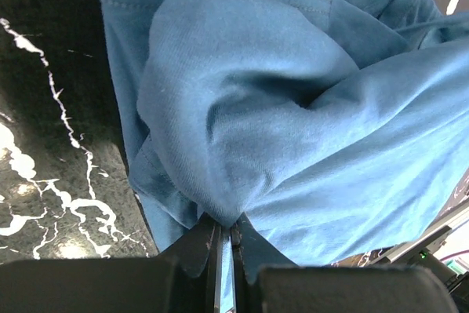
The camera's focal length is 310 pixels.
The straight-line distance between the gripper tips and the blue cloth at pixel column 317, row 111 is 6 cm.
